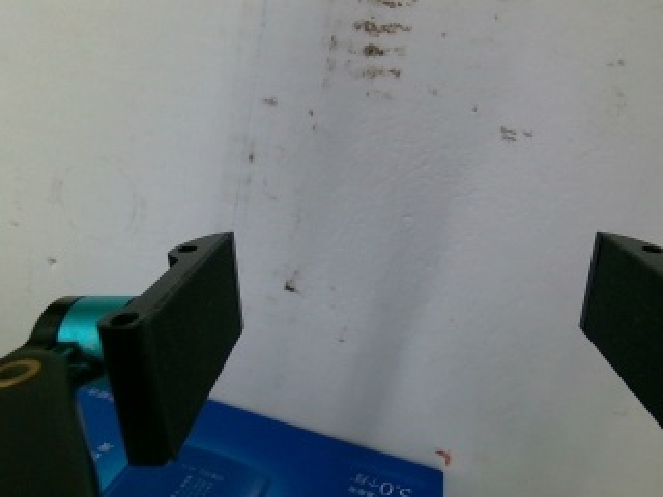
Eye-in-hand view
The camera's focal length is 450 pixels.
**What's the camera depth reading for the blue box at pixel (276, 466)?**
approximately 256 mm

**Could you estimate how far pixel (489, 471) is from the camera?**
approximately 258 mm

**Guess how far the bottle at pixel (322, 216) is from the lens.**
not visible

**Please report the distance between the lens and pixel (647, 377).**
approximately 80 mm

